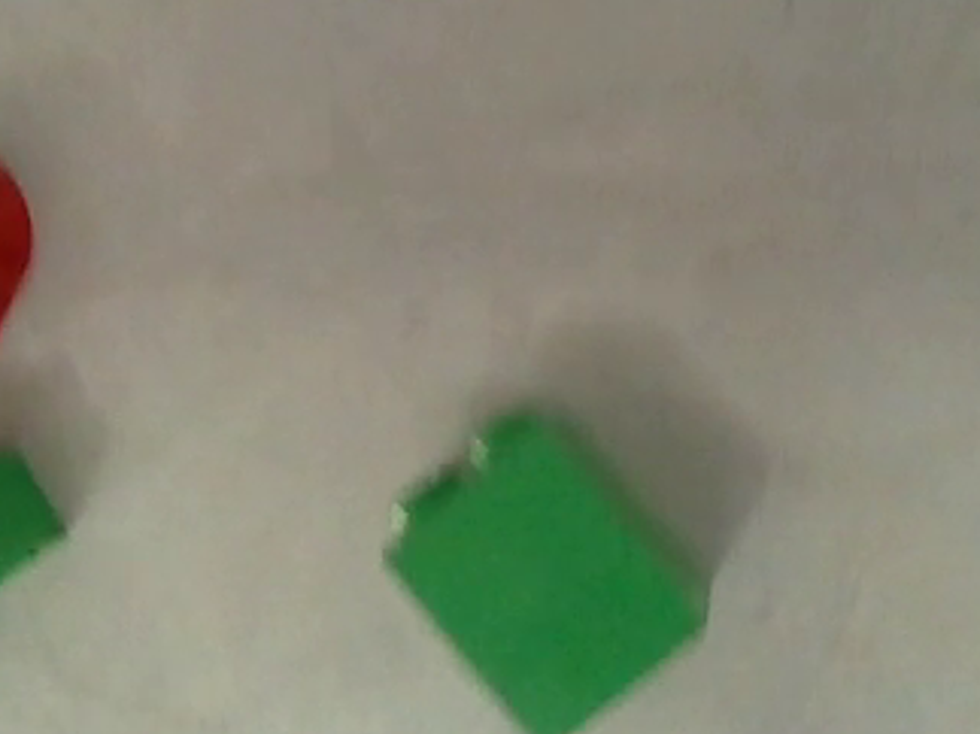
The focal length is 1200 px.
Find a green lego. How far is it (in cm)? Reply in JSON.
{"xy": [553, 583], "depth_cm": 17.2}
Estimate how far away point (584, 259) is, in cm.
20.3
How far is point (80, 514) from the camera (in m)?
0.222
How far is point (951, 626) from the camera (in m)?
0.190
